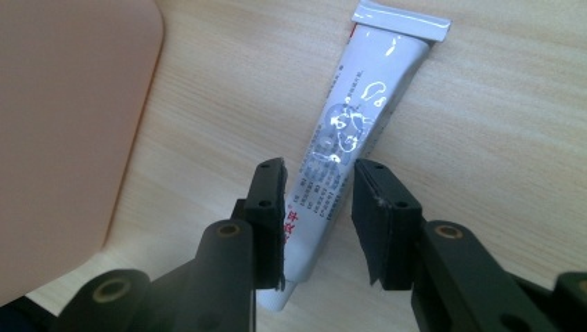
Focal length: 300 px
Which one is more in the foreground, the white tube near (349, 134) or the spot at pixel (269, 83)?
The white tube near (349, 134).
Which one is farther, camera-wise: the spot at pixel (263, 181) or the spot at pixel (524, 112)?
The spot at pixel (524, 112).
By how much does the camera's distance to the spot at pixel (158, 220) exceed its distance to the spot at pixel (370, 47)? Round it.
2 inches.
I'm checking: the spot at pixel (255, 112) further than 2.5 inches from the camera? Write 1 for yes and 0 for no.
1
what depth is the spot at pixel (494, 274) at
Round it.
2 inches.
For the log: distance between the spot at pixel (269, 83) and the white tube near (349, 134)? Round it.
2 inches.
